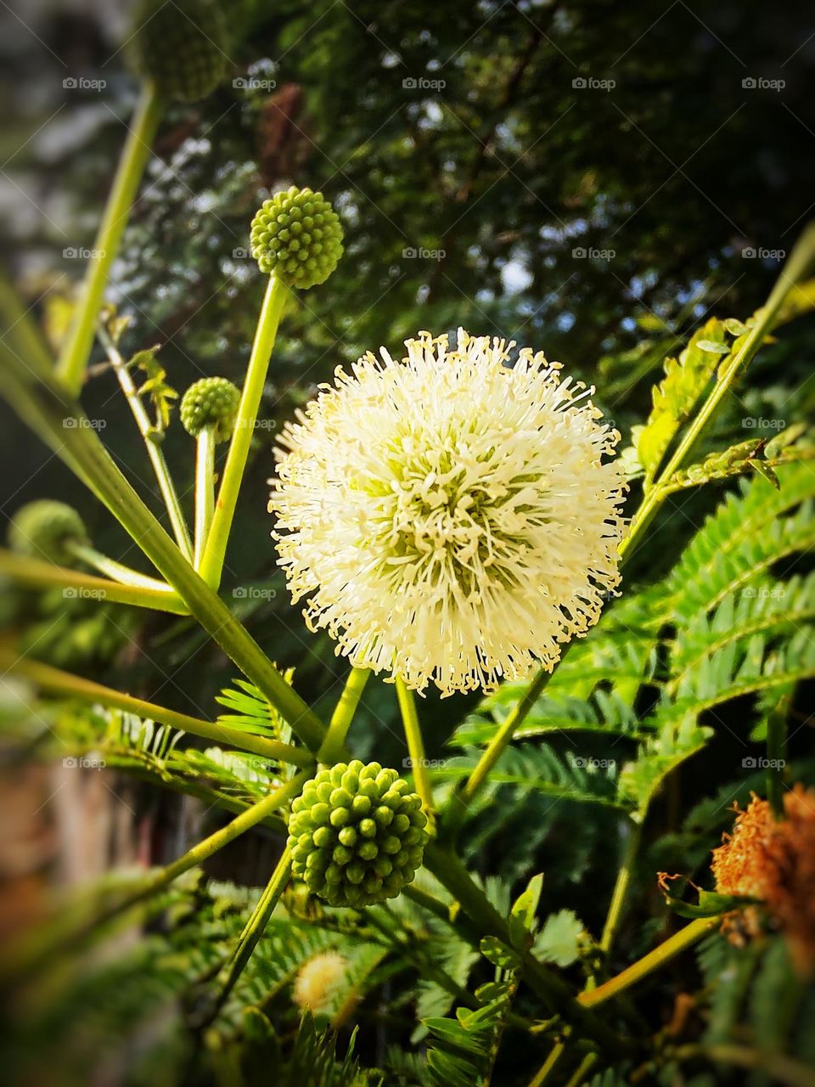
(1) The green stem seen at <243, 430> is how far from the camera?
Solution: The z-distance from the camera to the green stem seen at <243, 430> is 0.068 m.
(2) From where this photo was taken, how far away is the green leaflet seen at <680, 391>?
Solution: The camera depth at the green leaflet seen at <680, 391> is 0.070 m.
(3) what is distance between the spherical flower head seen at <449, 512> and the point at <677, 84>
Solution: As the crow flies, the spherical flower head seen at <449, 512> to the point at <677, 84> is 0.047 m.
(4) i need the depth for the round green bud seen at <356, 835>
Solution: The camera sees the round green bud seen at <356, 835> at a depth of 0.060 m.
